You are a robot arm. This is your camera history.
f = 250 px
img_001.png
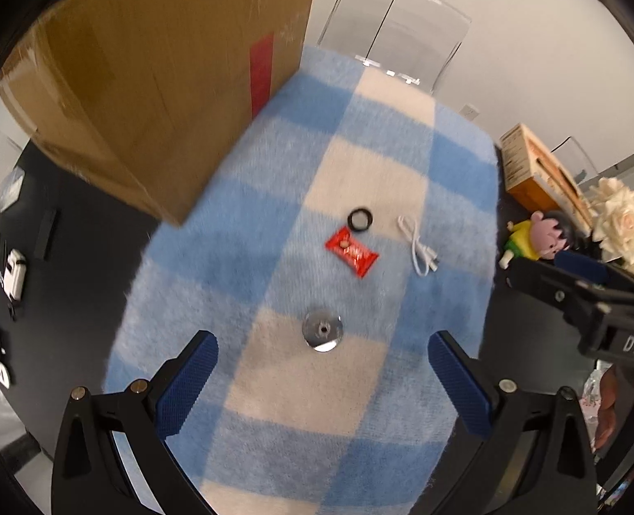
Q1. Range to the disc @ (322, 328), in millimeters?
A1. Somewhere near 222 mm.

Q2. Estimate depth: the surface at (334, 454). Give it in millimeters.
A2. Around 195 mm.

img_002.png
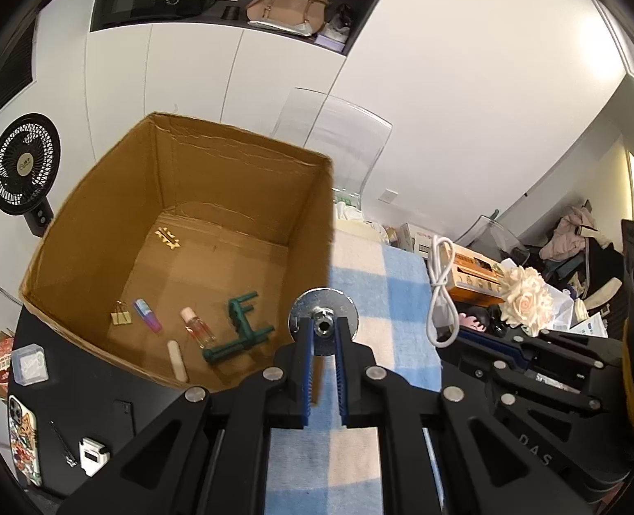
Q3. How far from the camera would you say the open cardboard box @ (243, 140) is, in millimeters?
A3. I'd estimate 303 mm.

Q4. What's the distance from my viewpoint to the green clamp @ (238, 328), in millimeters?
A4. Depth: 330 mm.

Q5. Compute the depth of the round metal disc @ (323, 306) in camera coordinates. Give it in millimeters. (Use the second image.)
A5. Close to 135 mm.

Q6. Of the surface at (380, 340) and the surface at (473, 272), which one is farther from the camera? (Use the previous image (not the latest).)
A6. The surface at (473, 272) sits farther back.

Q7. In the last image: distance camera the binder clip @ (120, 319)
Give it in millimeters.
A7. I'd estimate 283 mm.

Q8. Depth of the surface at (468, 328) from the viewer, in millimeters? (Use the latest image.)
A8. Its depth is about 143 mm.

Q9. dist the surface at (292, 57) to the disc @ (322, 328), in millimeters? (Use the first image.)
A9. approx 320 mm

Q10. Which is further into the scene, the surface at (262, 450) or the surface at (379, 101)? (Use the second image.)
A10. Probably the surface at (379, 101).

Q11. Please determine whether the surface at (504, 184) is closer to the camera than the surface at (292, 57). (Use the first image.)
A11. no

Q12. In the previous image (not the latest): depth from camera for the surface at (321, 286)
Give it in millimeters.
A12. About 232 mm.

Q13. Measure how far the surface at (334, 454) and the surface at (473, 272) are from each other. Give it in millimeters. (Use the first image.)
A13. Around 262 mm, point to point.

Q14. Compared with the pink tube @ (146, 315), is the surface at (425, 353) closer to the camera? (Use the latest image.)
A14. no

